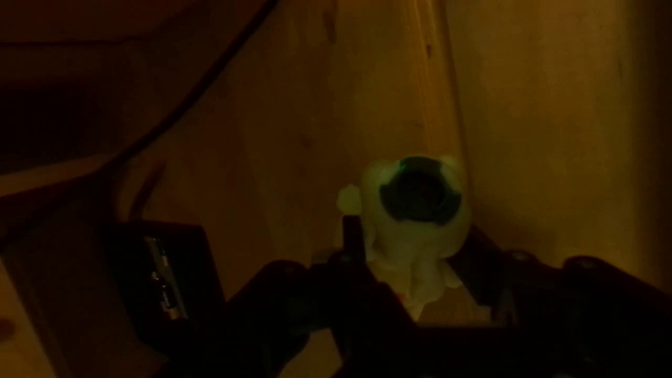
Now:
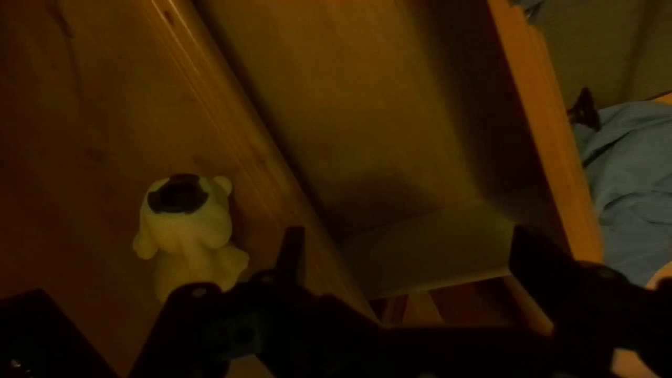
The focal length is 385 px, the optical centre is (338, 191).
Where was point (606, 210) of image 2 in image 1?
out of view
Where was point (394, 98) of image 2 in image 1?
[578, 162]
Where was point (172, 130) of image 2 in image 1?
[386, 144]
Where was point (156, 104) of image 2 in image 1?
[382, 118]
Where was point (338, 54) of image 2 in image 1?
[535, 104]
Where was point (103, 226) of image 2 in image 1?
[279, 197]
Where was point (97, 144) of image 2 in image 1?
[311, 133]
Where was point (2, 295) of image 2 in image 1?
[167, 218]
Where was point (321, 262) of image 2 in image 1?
[469, 302]
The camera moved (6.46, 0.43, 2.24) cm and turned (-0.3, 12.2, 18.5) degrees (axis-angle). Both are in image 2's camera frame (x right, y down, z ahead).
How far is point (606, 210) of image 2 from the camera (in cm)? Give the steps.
Same point in image 1: out of view, so can't triangulate
Estimated depth ≈ 43.5 cm
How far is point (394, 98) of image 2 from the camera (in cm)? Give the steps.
Same point in image 1: (578, 162)
Lens distortion: small
Without the rotation = (578, 162) rotated by (0.3, -12.2, -18.5) degrees = (458, 108)
Shift in x = 458 − 394 = 64 px
Pixels from centre = 458 − 338 = 120 px
Depth = (focal length × move right − pixels from centre × move ahead) / shift = (385 × 6.46 − 120 × 2.24) / 64 = (2487.1 − 268.8) / 64 = 2218.3 / 64 = 34.7 cm
